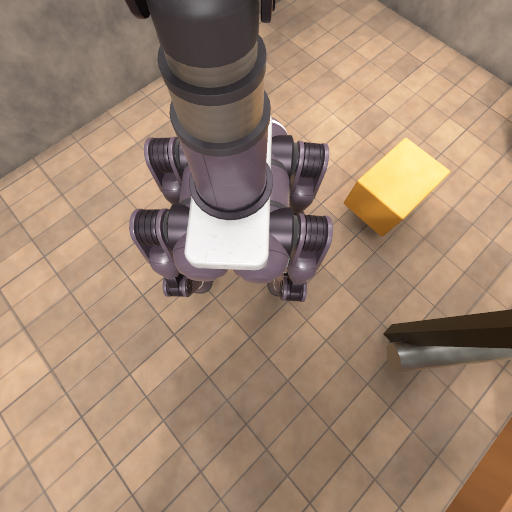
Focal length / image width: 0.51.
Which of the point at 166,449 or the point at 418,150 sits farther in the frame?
the point at 418,150

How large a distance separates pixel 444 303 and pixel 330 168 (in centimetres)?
79.6

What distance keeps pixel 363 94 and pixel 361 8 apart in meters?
0.70

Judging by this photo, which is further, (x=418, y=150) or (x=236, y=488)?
(x=418, y=150)

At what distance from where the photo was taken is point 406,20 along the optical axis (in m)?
1.67

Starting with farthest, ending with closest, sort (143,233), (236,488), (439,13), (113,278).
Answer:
1. (439,13)
2. (113,278)
3. (236,488)
4. (143,233)

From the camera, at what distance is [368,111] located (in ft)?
4.80

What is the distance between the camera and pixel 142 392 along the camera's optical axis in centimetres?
105.0

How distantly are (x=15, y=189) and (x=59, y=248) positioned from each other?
40.9 centimetres

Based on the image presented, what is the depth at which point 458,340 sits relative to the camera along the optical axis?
73.3cm

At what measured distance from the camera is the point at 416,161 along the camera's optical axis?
1051 mm

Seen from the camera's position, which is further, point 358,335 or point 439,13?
point 439,13

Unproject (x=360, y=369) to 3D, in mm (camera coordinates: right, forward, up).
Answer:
(415, 1078, -450)

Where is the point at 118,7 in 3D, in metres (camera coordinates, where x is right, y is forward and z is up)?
(-0.591, 1.167, 1.068)

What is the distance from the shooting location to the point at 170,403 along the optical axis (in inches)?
40.92

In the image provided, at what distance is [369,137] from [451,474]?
147.0cm

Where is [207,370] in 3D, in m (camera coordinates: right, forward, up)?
(-0.192, 1.075, -0.453)

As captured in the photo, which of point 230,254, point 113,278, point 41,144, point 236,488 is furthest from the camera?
point 41,144

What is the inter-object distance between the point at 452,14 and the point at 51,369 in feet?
8.66

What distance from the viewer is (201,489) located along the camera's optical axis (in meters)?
0.96

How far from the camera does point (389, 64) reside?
156.5 centimetres

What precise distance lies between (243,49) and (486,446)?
1.45m

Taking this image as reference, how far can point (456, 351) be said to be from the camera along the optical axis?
0.93m
